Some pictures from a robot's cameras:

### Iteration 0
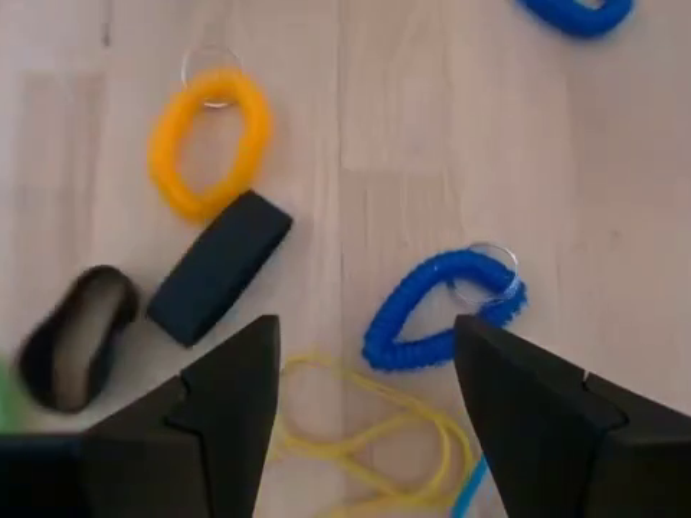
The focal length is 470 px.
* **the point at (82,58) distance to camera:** 19 cm

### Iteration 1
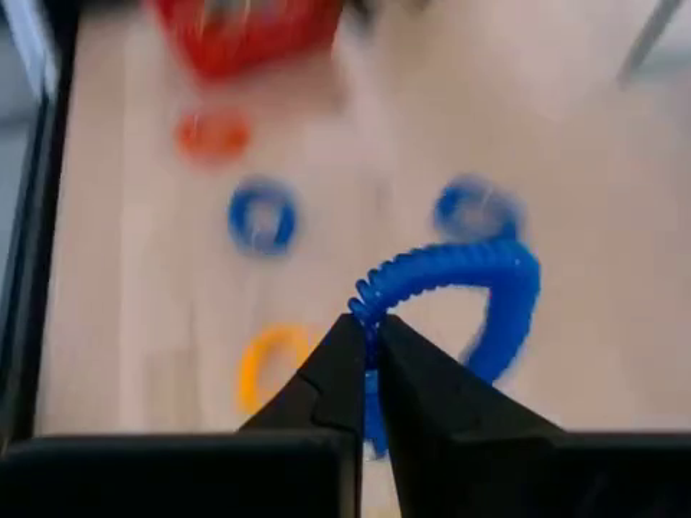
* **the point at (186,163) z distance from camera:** 35 cm
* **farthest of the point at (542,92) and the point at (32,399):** The point at (542,92)
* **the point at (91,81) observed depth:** 41 cm
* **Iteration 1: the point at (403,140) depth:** 36 cm
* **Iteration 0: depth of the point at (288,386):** 17 cm
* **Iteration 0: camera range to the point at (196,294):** 16 cm
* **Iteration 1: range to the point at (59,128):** 38 cm
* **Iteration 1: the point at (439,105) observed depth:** 38 cm
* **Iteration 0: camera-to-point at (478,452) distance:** 16 cm
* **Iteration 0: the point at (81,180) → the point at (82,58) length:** 5 cm
